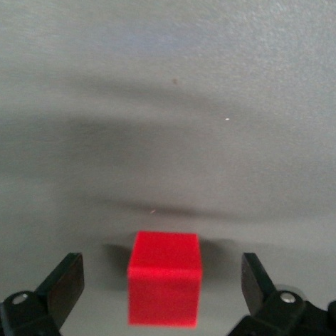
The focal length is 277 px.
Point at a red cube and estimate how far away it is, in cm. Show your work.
Position in the image: (164, 287)
Edges: (127, 277), (201, 281)
Apparent span = √((201 − 127)² + (281 − 277)²) = 74 px
Physical span ≈ 3.4 cm
Distance from the camera = focal length × physical span ÷ apparent span = 277 × 3.4 ÷ 74 = 12.7 cm
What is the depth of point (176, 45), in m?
0.138
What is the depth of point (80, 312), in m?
0.177
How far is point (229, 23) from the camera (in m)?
0.136
